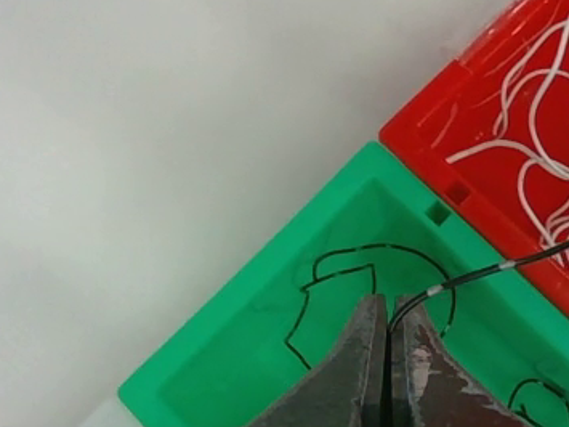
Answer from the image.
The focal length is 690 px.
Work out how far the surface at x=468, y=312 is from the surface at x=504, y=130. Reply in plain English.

About 80 mm, straight-line.

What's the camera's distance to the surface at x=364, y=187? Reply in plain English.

Estimated at 233 mm.

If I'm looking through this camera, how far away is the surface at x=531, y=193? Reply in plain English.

289 mm.

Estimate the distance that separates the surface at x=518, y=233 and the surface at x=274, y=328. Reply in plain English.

Somewhere around 112 mm.

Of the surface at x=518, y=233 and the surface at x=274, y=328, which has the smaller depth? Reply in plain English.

That's the surface at x=518, y=233.

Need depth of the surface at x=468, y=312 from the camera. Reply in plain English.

I'd estimate 284 mm.

